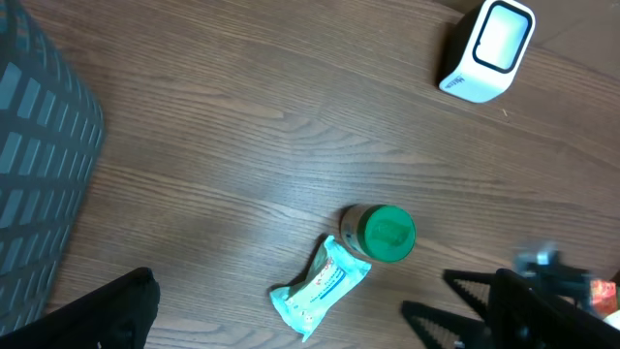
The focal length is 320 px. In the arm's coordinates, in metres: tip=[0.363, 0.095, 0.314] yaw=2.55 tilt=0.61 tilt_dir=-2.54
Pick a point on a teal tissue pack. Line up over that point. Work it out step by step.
Teal tissue pack: pixel (302, 301)
Where the gripper would land: (246, 225)
Gap right in the picture: about 0.068 m
Gap up in the picture: about -0.089 m
Picture right, in the arm's axes = (cos(yaw), sin(yaw)) = (cos(2.55), sin(2.55)) = (-0.830, 0.558)
Picture up, in the arm's axes = (-sin(yaw), cos(yaw)) = (-0.558, -0.830)
Move = gap right * picture right + gap up * picture up = 0.068 * (-0.830, 0.558) + (-0.089) * (-0.558, -0.830) = (-0.007, 0.112) m
Goal = tip + move = (0.363, 0.095) + (-0.007, 0.112) = (0.356, 0.207) m
Length of the move = sqrt((-0.007)^2 + 0.112^2) = 0.112 m
Lined up before the move (within 0.02 m)? 0.112 >= 0.02, so no
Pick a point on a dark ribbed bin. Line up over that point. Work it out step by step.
Dark ribbed bin: pixel (52, 134)
Where the gripper would land: (246, 225)
Gap right in the picture: about -0.164 m
Gap up in the picture: about 0.080 m
Picture right, in the arm's axes = (cos(yaw), sin(yaw)) = (cos(2.55), sin(2.55)) = (-0.830, 0.558)
Picture up, in the arm's axes = (-sin(yaw), cos(yaw)) = (-0.558, -0.830)
Move = gap right * picture right + gap up * picture up = -0.164 * (-0.830, 0.558) + 0.080 * (-0.558, -0.830) = (0.091, -0.158) m
Goal = tip + move = (0.363, 0.095) + (0.091, -0.158) = (0.454, -0.063) m
Length of the move = sqrt(0.091^2 + (-0.158)^2) = 0.182 m
Lined up before the move (within 0.02 m)? 0.182 >= 0.02, so no
